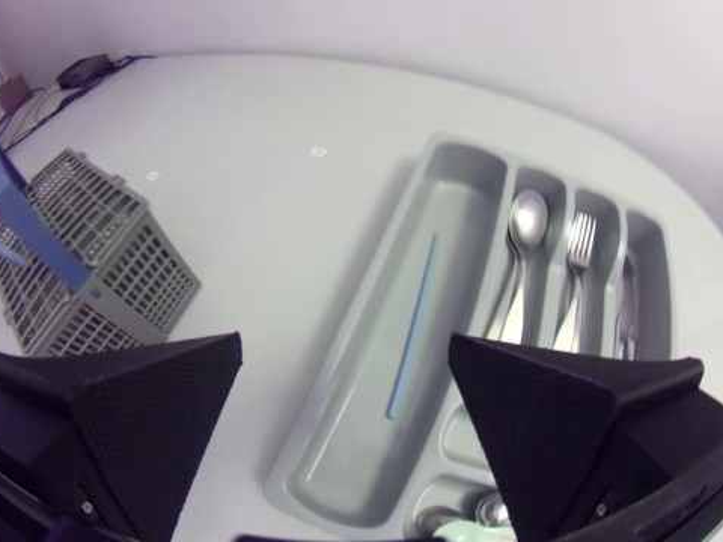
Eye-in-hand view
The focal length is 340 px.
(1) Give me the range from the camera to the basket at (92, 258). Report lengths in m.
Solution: approximately 0.176 metres
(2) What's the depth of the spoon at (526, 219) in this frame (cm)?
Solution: approximately 30.5 centimetres
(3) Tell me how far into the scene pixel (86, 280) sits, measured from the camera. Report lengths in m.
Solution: approximately 0.168 metres
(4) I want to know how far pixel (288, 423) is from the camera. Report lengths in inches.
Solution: approximately 9.5 inches
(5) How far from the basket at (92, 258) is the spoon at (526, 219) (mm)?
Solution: approximately 365 millimetres
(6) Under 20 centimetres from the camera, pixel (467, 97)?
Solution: no
